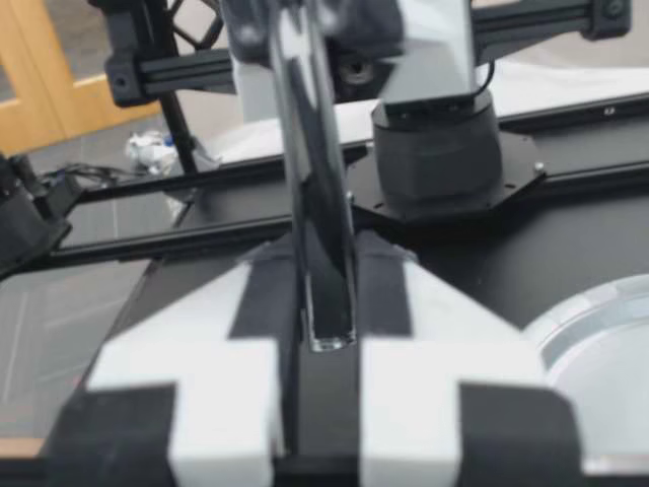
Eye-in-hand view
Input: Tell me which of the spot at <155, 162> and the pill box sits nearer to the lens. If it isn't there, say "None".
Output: None
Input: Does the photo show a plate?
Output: Yes.
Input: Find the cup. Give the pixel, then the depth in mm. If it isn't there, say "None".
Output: None
